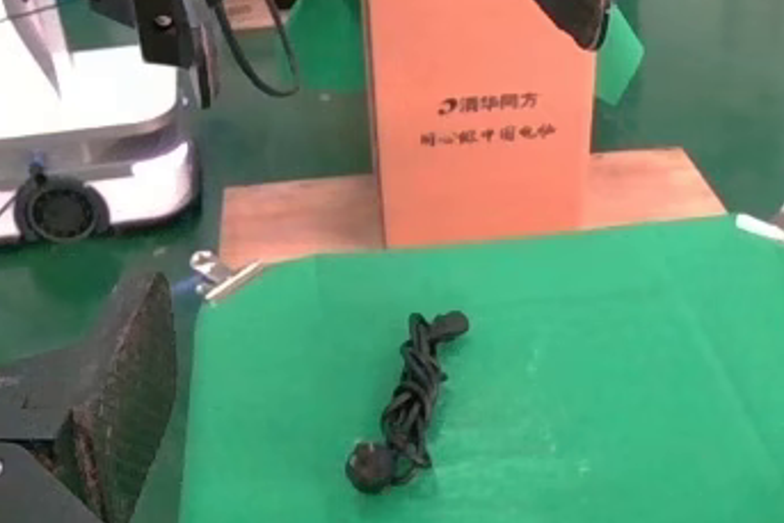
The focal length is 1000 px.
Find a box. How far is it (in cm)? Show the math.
Position in the image: (478, 69)
Opposite edges: (372, 102), (593, 92)
Apparent size = sqrt((593 - 372)^2 + (102 - 92)^2) = 221 px
True size: about 41.8 cm
Distance = focal length * true size / apparent size = 1000 * 41.8 / 221 = 189.1 cm
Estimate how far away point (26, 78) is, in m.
2.19
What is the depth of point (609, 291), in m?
0.95
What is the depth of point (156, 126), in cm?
227.0
